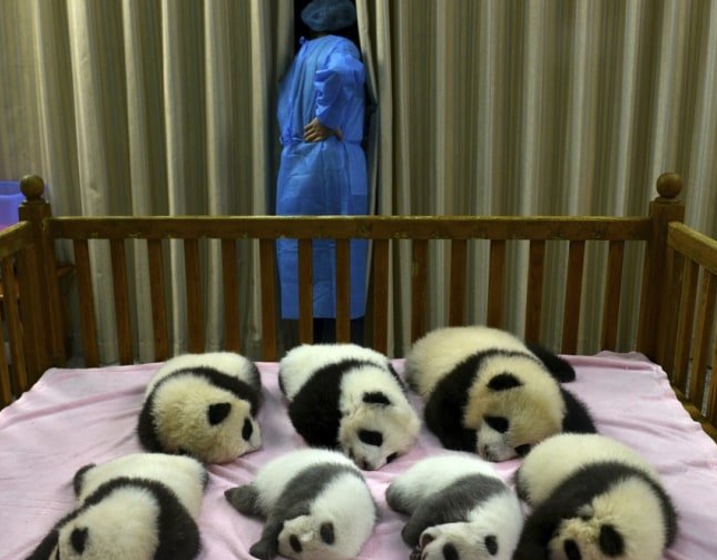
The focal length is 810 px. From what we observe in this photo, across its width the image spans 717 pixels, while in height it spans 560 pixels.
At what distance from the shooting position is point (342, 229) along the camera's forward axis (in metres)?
2.26

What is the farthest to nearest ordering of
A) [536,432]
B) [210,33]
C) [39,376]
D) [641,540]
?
[210,33]
[39,376]
[536,432]
[641,540]

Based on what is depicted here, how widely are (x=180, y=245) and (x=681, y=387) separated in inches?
70.0

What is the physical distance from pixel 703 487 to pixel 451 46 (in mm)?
1802

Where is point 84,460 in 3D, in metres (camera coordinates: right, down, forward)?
(-0.59, 0.39, 1.70)

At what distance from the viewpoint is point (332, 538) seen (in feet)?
4.28

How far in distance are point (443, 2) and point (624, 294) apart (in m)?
1.27

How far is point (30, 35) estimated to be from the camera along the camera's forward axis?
3.00 metres

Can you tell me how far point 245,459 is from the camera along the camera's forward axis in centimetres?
171

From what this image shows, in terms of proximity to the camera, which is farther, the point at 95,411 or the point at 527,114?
the point at 527,114

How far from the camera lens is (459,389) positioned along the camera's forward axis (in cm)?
176

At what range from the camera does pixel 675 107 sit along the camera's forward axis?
9.51 feet

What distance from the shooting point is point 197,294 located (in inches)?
90.8

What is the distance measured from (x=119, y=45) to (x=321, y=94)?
2.82 ft

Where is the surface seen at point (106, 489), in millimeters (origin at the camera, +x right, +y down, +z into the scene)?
(-435, 361, 1372)

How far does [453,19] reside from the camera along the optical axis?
2.85 metres

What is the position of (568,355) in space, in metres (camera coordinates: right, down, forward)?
(0.59, 0.21, 2.27)

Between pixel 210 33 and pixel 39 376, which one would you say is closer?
pixel 39 376

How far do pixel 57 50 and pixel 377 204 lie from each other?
1317 millimetres

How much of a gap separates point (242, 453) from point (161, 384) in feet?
0.83

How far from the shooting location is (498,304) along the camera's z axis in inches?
90.6

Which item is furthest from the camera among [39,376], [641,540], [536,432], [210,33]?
[210,33]

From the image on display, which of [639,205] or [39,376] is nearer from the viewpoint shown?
[39,376]
